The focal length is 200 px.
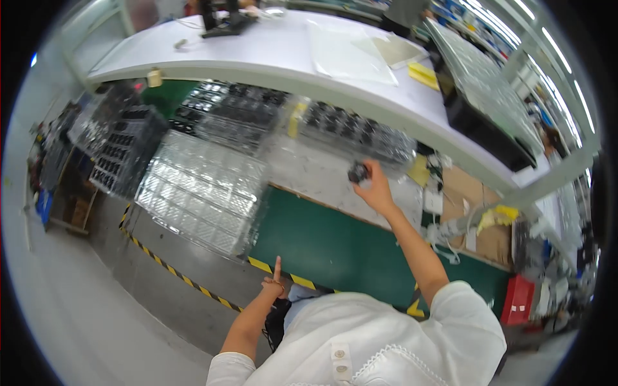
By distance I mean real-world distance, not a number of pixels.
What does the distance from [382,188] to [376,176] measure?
0.03m

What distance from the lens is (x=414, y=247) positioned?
1.164ft

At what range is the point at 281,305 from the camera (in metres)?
0.57

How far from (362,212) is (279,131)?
47.3 cm

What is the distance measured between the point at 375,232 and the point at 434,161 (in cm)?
50.7

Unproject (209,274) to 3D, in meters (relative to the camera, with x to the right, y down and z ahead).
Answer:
(-0.742, 0.602, 1.350)

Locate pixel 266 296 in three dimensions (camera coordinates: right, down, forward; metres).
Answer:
(-0.095, 0.249, 0.452)

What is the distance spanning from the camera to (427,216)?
27.76 inches

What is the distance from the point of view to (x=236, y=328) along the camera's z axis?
0.32 metres

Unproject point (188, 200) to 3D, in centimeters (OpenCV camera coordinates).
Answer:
(-37.4, 0.7, 56.0)

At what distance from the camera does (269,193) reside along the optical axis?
2.272ft

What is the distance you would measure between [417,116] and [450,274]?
29.89 inches

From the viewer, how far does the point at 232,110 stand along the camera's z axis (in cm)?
69.0

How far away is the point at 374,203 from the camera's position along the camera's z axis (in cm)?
42.1

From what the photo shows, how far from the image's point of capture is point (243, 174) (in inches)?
22.94

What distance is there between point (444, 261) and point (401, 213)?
0.53 meters

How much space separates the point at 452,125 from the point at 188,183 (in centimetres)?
73.3

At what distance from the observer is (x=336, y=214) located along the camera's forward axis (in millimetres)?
675
